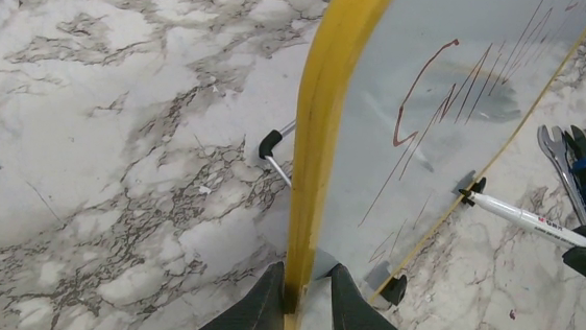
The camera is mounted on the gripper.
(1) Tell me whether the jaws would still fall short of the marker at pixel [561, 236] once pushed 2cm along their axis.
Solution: Yes.
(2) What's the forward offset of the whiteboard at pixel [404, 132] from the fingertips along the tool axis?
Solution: Estimated 1cm.
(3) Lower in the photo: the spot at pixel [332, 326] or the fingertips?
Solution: The spot at pixel [332, 326] is lower in the photo.
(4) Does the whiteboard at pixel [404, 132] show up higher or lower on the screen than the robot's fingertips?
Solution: In the picture, the whiteboard at pixel [404, 132] appears higher than the robot's fingertips.
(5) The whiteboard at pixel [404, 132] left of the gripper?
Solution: No.
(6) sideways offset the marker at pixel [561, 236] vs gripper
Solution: About 13cm to the right, I think.
